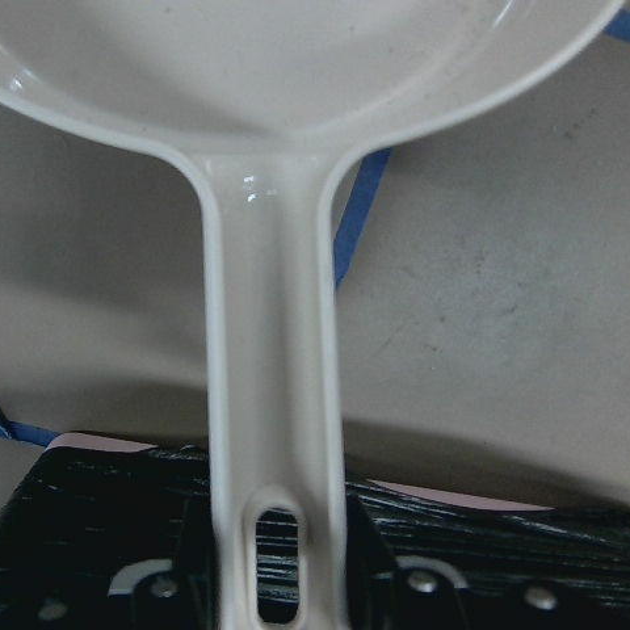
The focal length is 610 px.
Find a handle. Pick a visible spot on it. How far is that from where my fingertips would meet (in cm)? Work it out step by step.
Where the fingertips would meet: pixel (272, 535), depth ~ 16.0 cm
Handle: pixel (276, 414), depth ~ 14.6 cm
Ahead = object depth - fingertip depth = 14.6 - 16.0 = -1.4 cm
Right of the fingertips ~ 0.0 cm
Down from the fingertips ~ -3.4 cm
Total distance = sqrt(ahead**2 + right**2 + down**2) = sqrt((-1.4)**2 + 0.0**2 + (-3.4)**2) = 3.7 cm
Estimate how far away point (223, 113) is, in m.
0.18
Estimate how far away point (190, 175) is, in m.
0.15
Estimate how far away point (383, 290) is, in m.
0.27
